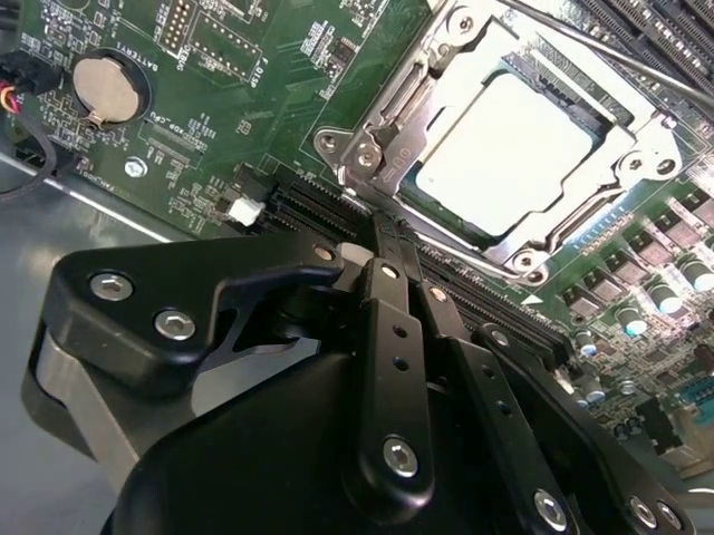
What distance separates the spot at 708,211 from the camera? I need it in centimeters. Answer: 14.1
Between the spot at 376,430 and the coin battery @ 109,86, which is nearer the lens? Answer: spot at 376,430
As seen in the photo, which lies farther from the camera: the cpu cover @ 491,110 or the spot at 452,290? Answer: spot at 452,290
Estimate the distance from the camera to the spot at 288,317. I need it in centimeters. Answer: 10.6
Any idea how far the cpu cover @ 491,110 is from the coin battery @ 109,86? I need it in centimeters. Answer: 11.5
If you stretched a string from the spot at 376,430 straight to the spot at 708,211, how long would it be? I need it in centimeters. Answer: 14.1
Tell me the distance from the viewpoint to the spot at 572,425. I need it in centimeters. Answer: 9.4
